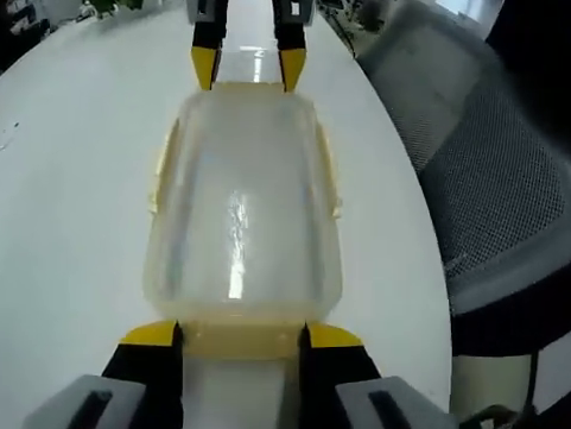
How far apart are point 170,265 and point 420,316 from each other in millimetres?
184

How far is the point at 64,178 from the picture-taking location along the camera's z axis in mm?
185

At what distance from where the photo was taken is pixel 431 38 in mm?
270

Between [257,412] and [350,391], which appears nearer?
[350,391]

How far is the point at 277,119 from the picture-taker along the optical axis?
18.4 centimetres

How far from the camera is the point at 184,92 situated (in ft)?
0.88

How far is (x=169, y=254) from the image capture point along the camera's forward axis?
0.14m

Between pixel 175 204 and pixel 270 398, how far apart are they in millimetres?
138

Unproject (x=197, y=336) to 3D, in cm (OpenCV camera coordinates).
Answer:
(-4.0, 5.8, 10.4)

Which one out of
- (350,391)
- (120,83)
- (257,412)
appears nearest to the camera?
(350,391)

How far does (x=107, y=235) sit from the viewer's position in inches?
6.47

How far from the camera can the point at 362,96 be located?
305mm

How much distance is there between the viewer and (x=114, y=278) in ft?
0.49

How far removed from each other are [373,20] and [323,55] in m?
4.05

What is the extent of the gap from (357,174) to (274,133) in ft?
0.30

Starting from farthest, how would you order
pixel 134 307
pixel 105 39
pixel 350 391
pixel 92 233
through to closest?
pixel 105 39 → pixel 92 233 → pixel 134 307 → pixel 350 391

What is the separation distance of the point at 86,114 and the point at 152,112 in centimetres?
11.3

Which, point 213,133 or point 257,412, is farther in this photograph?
point 213,133

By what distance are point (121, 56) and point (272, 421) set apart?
57.3 centimetres

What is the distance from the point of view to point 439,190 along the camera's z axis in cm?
23.5

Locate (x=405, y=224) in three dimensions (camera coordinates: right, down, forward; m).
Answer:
(0.107, 0.009, 0.206)

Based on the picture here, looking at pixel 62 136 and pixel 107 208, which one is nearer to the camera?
pixel 107 208

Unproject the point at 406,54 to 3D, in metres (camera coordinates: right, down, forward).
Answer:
(0.209, -0.256, 0.315)
